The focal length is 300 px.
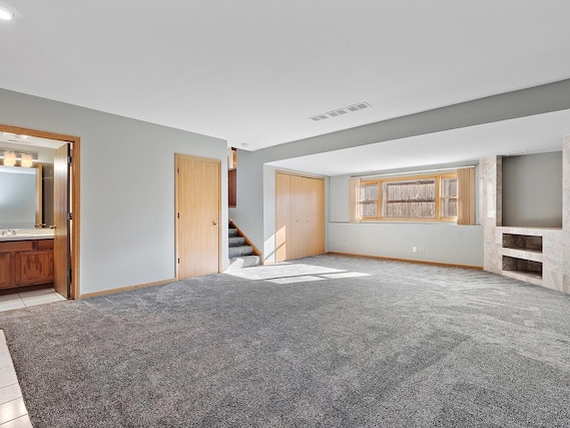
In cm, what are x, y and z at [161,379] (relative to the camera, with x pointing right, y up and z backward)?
(-80, -108, -201)

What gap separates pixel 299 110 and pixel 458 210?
4.16m

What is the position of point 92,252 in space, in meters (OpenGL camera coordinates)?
(-2.52, -0.50, -4.06)

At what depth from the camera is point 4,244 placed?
4.18m

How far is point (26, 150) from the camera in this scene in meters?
4.93

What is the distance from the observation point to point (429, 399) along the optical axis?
5.68 ft

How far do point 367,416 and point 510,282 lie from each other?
441 cm

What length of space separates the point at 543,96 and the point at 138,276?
18.0 ft

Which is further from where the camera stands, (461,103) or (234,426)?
(461,103)

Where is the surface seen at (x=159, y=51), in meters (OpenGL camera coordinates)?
(-1.06, 1.38, -2.62)

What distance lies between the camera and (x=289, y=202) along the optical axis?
7.20 m

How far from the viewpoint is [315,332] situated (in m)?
2.74

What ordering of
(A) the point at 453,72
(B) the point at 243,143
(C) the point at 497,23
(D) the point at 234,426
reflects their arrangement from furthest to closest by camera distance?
(B) the point at 243,143 > (A) the point at 453,72 > (C) the point at 497,23 > (D) the point at 234,426

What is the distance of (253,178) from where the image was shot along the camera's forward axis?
22.2 ft

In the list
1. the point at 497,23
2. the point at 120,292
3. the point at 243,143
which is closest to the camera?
the point at 497,23

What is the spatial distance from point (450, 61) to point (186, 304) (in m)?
3.76

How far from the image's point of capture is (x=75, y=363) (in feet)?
7.35

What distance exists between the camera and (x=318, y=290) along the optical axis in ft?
14.0

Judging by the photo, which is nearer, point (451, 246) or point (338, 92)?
point (338, 92)

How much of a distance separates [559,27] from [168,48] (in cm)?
301

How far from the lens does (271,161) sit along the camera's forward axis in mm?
6323

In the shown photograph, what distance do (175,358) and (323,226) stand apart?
6.30m

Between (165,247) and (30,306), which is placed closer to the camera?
(30,306)
